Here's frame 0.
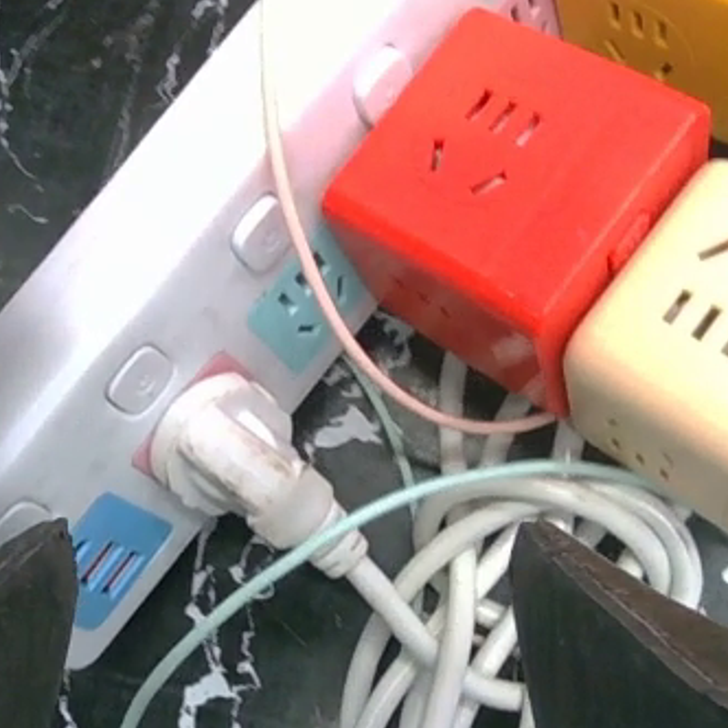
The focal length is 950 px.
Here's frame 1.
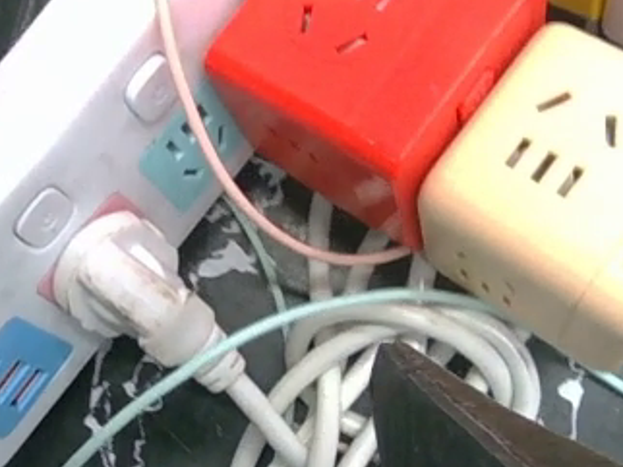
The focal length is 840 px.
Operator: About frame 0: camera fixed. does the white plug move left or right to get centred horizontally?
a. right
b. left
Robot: a
